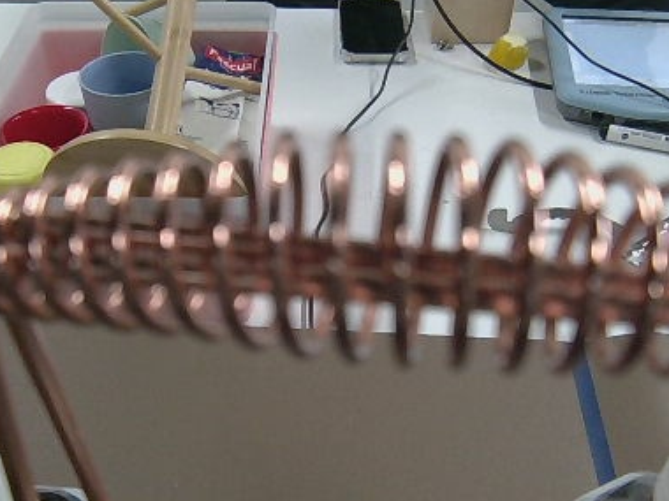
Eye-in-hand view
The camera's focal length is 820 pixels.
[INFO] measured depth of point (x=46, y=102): 78 cm
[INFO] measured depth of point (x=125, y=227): 8 cm
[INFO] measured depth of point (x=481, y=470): 43 cm
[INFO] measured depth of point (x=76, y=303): 8 cm
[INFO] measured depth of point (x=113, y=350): 49 cm
